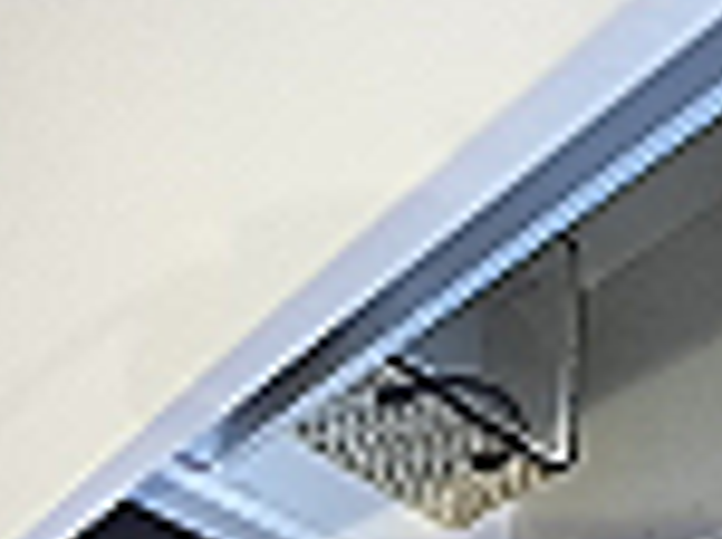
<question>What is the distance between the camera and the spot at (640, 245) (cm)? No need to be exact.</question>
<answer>~121 cm</answer>
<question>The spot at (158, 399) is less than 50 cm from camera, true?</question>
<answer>yes</answer>
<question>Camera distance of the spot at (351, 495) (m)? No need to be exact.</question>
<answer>~0.96 m</answer>
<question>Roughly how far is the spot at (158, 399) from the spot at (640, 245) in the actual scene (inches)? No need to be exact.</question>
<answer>~43 in</answer>
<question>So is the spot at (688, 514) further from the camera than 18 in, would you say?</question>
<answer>yes</answer>
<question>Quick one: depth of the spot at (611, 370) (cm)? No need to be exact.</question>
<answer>~111 cm</answer>
